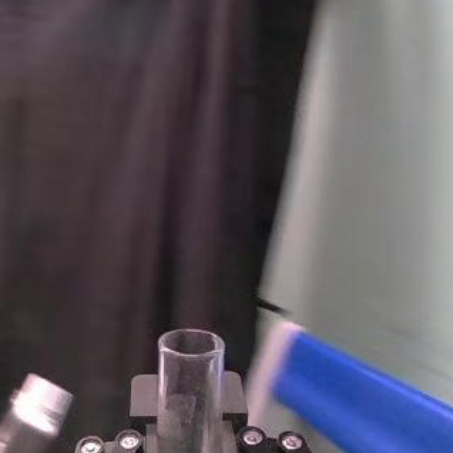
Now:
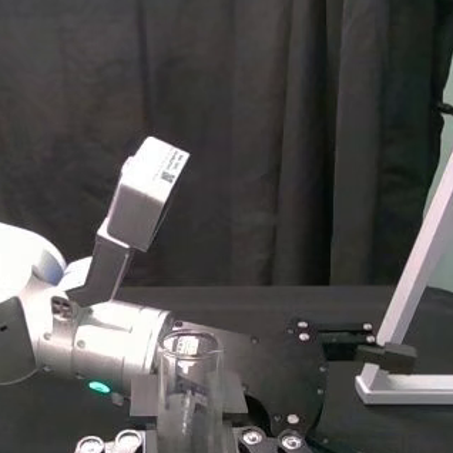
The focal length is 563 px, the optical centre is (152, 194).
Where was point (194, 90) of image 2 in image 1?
[54, 266]
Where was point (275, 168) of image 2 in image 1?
[123, 345]
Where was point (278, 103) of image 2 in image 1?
[129, 286]
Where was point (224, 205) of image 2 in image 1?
[73, 377]
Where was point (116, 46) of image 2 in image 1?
out of view
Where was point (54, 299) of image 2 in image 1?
out of view
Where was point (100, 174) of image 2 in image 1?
out of view
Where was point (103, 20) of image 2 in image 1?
out of view
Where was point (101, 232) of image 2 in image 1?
out of view
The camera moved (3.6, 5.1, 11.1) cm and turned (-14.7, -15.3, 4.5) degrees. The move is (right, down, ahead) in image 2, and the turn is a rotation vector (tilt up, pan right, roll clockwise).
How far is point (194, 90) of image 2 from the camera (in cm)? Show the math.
Match in image 1: (54, 266)
Lens distortion: small
With the camera's turn undone = (54, 266) rotated by (14.7, 15.3, -4.5) degrees = (206, 122)
Disparity in y = 122 - 90 = 32 px
Pixels from centre = 122 - 194 = -72 px
Depth = (focal length × move down - pixels from centre × move ahead) / disparity = (563 × 5.1 - (-72) × 11.1) / 32 = (2871.3 - (-799.2)) / 32 = 3670.5 / 32 = 114.7 cm
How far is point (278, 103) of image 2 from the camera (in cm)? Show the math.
Match in image 1: (129, 286)
Lens distortion: small
With the camera's turn undone = (129, 286) rotated by (14.7, 15.3, -4.5) degrees = (284, 136)
Disparity in y = 136 - 103 = 33 px
Pixels from centre = 136 - 194 = -58 px
Depth = (focal length × move down - pixels from centre × move ahead) / disparity = (563 × 5.1 - (-58) × 11.1) / 33 = (2871.3 - (-643.8)) / 33 = 3515.1 / 33 = 106.5 cm
